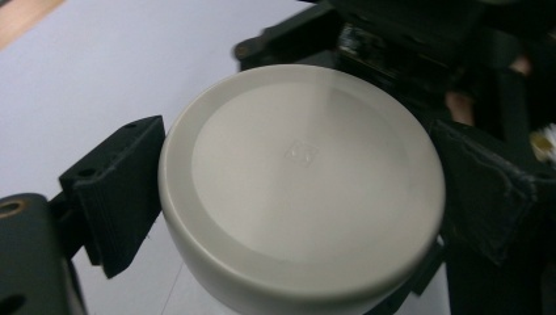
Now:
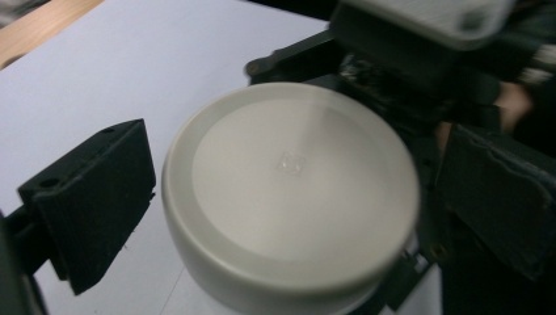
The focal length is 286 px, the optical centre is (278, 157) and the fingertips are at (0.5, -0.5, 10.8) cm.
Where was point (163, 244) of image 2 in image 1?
[159, 241]
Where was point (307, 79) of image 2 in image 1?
[299, 59]
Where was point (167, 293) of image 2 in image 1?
[168, 289]
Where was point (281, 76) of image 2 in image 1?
[272, 58]
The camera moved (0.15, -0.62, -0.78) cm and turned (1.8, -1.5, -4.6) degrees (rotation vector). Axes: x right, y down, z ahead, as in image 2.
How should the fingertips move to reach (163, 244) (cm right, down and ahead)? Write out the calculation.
Same point in image 1: (159, 241)
Lens distortion: small
Without the rotation = (159, 241) rotated by (-1.8, 1.5, 4.6) degrees = (160, 240)
Shift in y = 240 − 244 = -4 px, too small to triangulate
Depth by eye ≈ 23.3 cm
Right of the camera = (x − centre x) × depth / focal length = (163 − 278) × 23.3 / 286 = -9.4 cm
Down from the camera = (y − centre y) × depth / focal length = (244 − 157) × 23.3 / 286 = 7.1 cm
From the fingertips = (right, down, depth) − fingertips = (-9.4, 7.1, 23.3) − (0.5, -0.5, 10.8) = (-9.9, 7.6, 12.5) cm
Would closing now pinch that exact spot? no
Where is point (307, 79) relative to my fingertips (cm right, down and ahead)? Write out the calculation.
Same point in image 1: (299, 59)
Lens distortion: small
Without the rotation = (299, 59) rotated by (-1.8, 1.5, 4.6) degrees = (314, 71)
Shift in y = 71 − 79 = -8 px, too small to triangulate
Depth by eye ≈ 15.3 cm
Right of the camera = (x − centre x) × depth / focal length = (307 − 278) × 15.3 / 286 = 1.6 cm
Down from the camera = (y − centre y) × depth / focal length = (79 − 157) × 15.3 / 286 = -4.2 cm
From the fingertips = (right, down, depth) − fingertips = (1.6, -4.2, 15.3) − (0.5, -0.5, 10.8) = (1.1, -3.7, 4.5) cm
Would closing now pinch that exact spot? no
